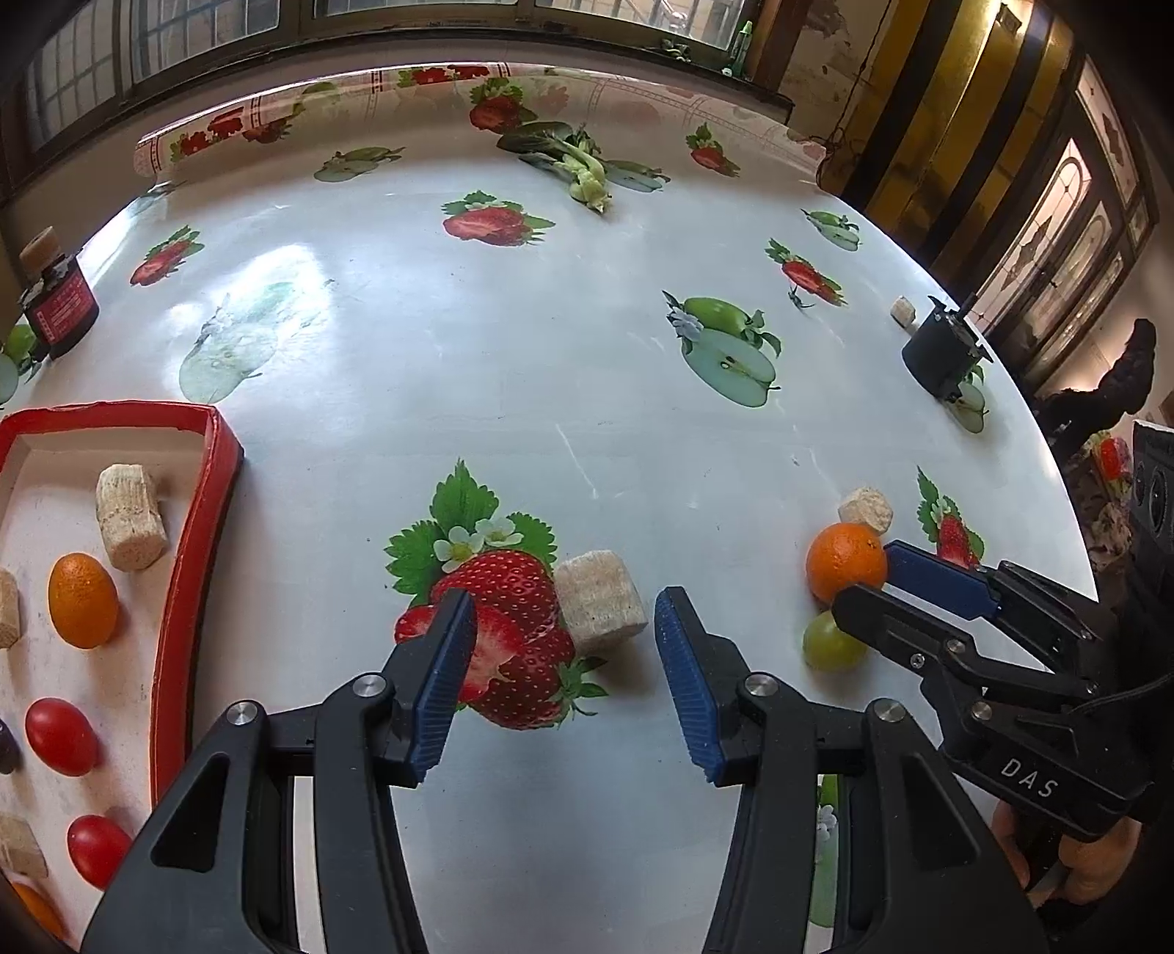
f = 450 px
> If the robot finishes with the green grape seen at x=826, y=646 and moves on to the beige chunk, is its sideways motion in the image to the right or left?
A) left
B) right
A)
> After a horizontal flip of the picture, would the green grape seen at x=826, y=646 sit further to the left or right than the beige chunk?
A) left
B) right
A)
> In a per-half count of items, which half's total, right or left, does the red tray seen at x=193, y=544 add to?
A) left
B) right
A)
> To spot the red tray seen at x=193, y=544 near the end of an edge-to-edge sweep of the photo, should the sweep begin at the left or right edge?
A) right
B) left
A)
